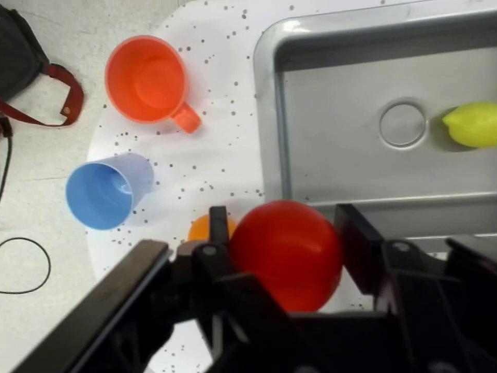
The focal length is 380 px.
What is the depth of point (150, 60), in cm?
29.0
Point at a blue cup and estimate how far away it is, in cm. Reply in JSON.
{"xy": [111, 189], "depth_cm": 28.7}
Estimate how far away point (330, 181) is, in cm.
34.9
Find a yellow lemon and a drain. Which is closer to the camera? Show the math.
Yellow lemon: at (483, 125), depth: about 29.1 cm
Drain: at (402, 125), depth: about 33.2 cm
Depths: 29.1 < 33.2
Closer to the camera: yellow lemon
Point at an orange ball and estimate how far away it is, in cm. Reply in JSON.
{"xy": [199, 229], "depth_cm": 29.6}
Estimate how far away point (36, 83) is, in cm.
88.2
